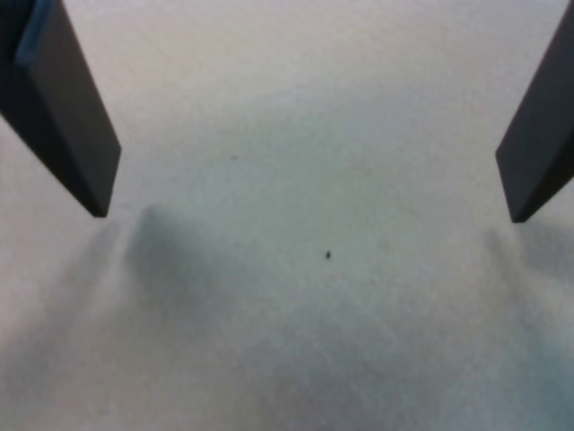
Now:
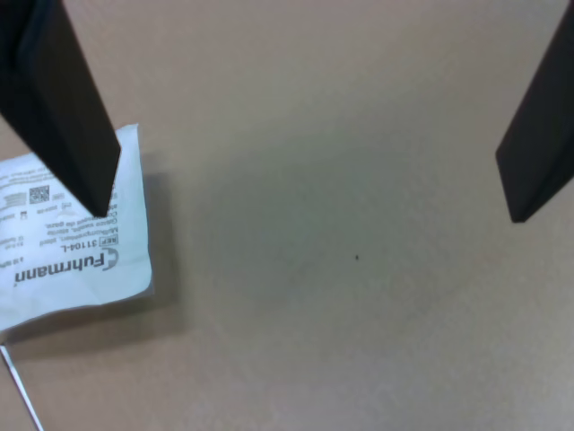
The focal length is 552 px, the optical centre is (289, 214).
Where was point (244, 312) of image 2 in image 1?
[66, 358]
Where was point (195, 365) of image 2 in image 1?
out of view
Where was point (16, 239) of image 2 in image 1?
out of view
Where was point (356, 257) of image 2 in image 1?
[327, 256]
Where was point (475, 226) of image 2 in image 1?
[558, 211]
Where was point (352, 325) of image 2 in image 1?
[314, 393]
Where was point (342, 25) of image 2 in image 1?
out of view
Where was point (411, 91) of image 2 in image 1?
[419, 35]
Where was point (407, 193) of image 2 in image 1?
[423, 158]
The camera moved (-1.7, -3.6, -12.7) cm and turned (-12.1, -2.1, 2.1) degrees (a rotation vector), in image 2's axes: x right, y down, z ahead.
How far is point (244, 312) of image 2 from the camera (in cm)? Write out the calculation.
Match in image 1: (66, 358)
Lens distortion: small
Corrected for the turn = (66, 358) rotated by (12.1, 2.1, -2.1) degrees = (99, 244)
Disparity in x = 99 - 244 = -145 px
Pixels from centre = 99 - 289 = -190 px
Depth = (focal length * move right - pixels from centre * move ahead) / disparity = (552 * (-1.7) - (-190) * (-12.7)) / (-145) = (-938.4 - 2413) / (-145) = -3351.4 / (-145) = 23.1 cm
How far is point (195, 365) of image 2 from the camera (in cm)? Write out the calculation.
Match in image 1: out of view, so can't triangulate
Estimated depth ~ 22.3 cm
